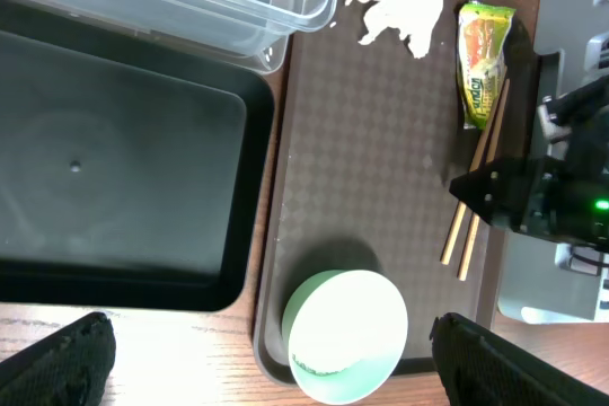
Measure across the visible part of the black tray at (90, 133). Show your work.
Physical size ≈ 19.3 cm
Edges: (80, 304), (92, 26)
Size in the image = √((92 - 80)² + (304 - 26)²) = 278 px
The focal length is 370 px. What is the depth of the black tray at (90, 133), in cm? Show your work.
Distance from the camera = focal length × physical size / size in the image = 370 × 19.3 / 278 = 25.7 cm
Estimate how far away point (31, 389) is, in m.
0.07
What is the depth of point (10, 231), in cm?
25.9
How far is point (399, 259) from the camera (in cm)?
38.6
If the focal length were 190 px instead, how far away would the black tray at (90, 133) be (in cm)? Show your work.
Distance from the camera = focal length × physical size / size in the image = 190 × 19.3 / 278 = 13.2 cm
